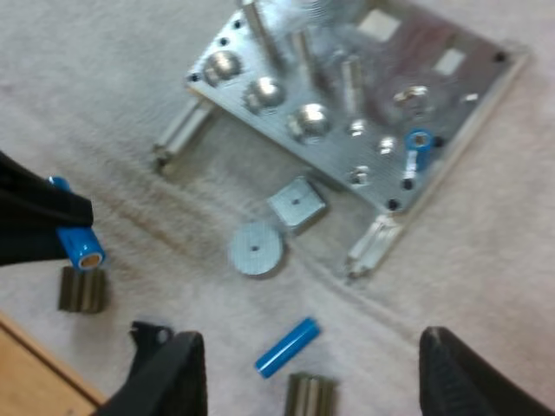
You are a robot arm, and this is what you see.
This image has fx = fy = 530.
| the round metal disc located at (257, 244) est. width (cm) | 4.9 |
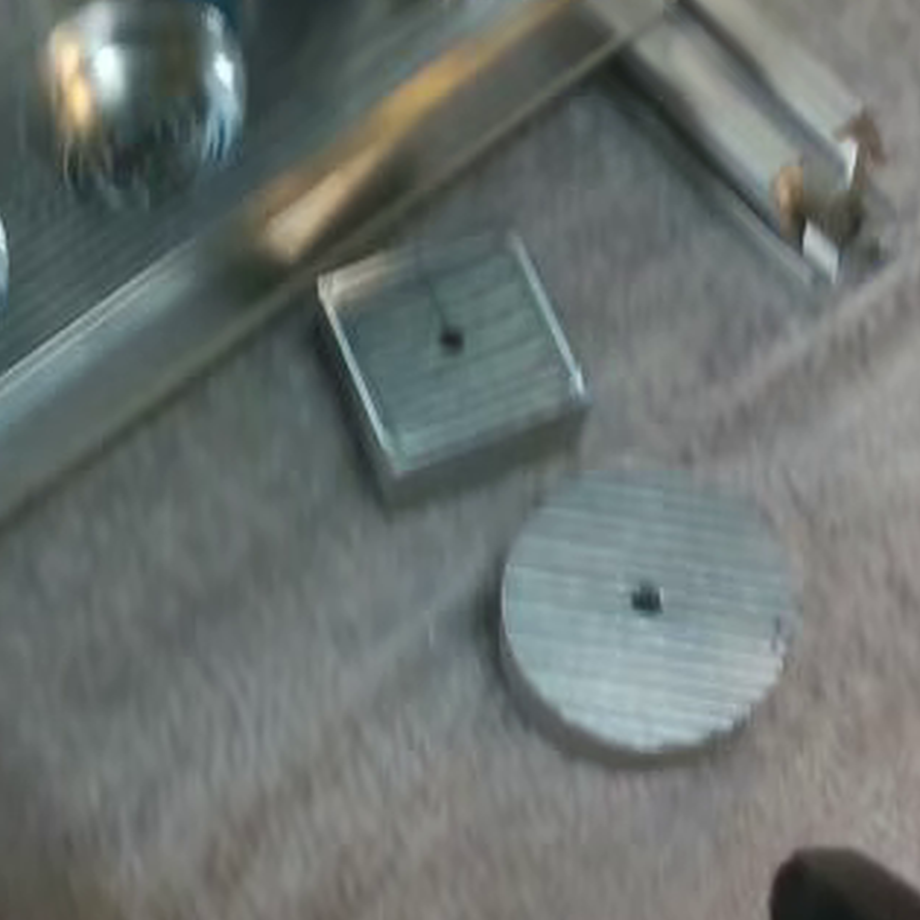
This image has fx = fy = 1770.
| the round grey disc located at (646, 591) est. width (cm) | 4.8 |
